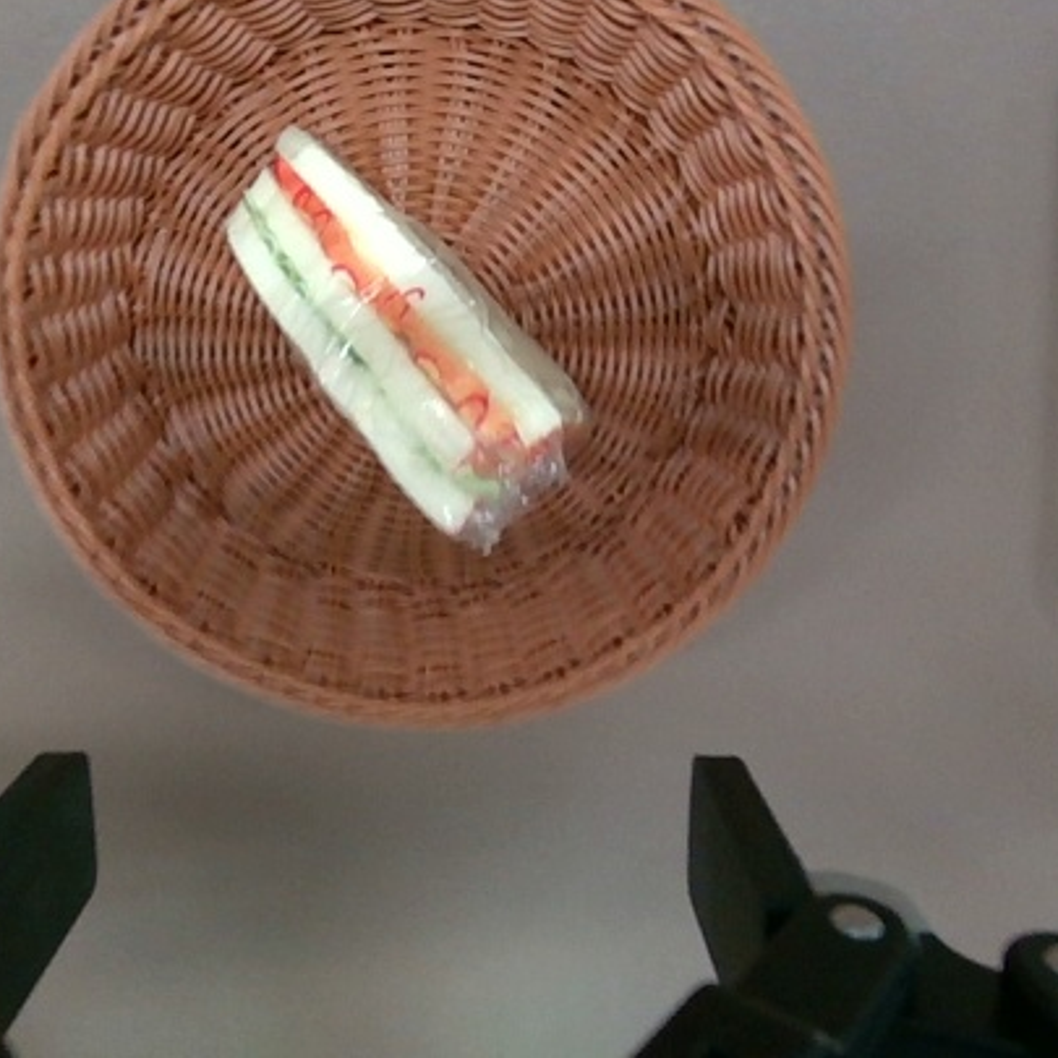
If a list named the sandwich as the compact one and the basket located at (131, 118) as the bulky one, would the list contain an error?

no

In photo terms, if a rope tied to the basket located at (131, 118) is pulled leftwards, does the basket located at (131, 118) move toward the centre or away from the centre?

away from the centre

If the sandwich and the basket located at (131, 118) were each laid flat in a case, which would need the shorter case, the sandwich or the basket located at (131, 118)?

the sandwich

